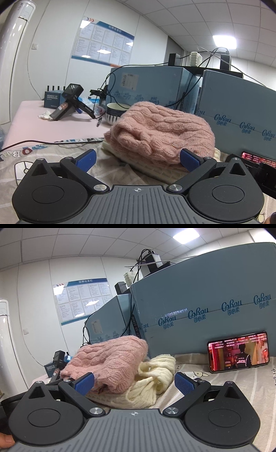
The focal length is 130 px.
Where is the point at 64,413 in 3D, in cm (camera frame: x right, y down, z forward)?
(-3.3, 3.4, 4.9)

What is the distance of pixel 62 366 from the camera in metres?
0.582

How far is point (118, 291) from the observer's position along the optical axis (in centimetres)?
57.5

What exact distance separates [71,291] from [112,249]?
132.7 centimetres

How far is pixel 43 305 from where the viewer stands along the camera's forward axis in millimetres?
1681

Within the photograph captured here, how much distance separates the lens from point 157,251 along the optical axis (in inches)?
108.53

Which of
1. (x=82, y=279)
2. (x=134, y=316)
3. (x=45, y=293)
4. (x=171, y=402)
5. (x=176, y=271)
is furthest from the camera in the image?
(x=82, y=279)

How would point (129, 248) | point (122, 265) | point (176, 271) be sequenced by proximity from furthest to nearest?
point (122, 265)
point (129, 248)
point (176, 271)

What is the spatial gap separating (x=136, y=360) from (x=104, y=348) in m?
0.091

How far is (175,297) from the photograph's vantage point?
29.2 centimetres

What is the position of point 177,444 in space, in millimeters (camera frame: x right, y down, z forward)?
(16, 38, 35)

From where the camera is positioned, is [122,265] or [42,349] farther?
[122,265]

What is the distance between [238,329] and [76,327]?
7.161 ft

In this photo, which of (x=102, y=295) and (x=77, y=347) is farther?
(x=102, y=295)

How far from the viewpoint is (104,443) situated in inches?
1.41

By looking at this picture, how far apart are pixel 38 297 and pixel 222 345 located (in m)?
2.371

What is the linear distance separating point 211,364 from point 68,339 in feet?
6.836

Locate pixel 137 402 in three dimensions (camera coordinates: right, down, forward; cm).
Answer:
(0.7, 10.4, 20.9)

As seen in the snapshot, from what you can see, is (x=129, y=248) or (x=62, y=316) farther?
(x=129, y=248)

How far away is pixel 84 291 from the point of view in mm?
2159

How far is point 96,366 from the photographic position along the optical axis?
27.4cm

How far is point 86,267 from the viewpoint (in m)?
2.180

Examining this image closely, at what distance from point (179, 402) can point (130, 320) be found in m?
0.395
